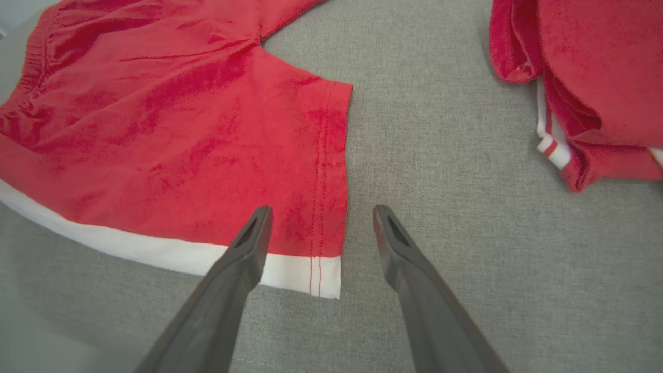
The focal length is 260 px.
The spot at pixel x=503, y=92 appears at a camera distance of 16.1 cm.
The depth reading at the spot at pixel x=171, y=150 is 17.4 cm.
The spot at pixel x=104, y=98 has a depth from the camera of 19.4 cm.
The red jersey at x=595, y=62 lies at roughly 12.7 cm from the camera.
